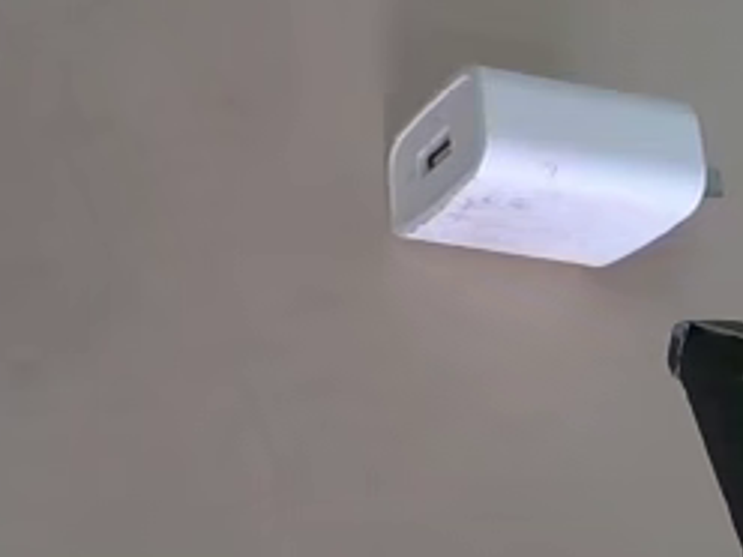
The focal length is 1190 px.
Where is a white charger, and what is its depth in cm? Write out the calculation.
Position in the image: (516, 163)
Opposite edges: (394, 145), (705, 191)
Span in the image = sqrt((705 - 394)^2 + (191 - 145)^2) = 314 px
Real span: about 6.0 cm
Distance = focal length * real span / span in the image = 1190 * 6.0 / 314 = 22.7 cm
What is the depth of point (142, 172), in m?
0.223
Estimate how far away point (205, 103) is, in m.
0.235
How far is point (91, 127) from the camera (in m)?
0.223
